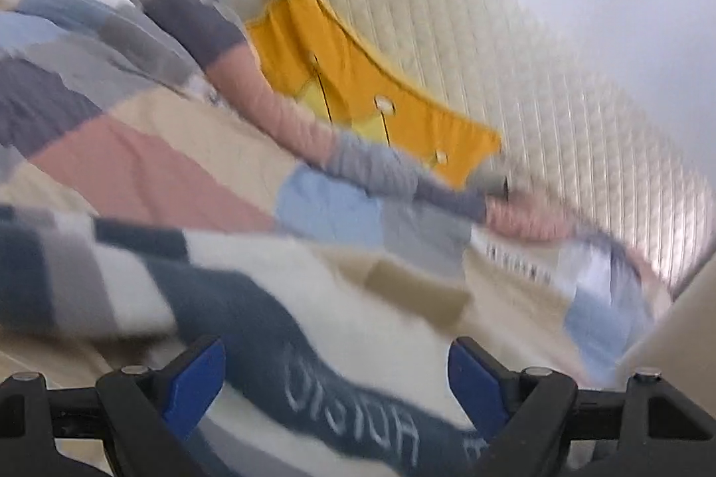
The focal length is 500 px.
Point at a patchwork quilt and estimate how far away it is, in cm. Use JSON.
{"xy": [34, 186], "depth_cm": 35.4}
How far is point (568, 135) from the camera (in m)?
1.240
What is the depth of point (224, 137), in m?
0.669
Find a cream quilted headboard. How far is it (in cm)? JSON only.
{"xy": [576, 138], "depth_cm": 124.2}
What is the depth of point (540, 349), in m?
0.703
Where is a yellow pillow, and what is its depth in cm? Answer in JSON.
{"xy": [314, 60], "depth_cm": 98.9}
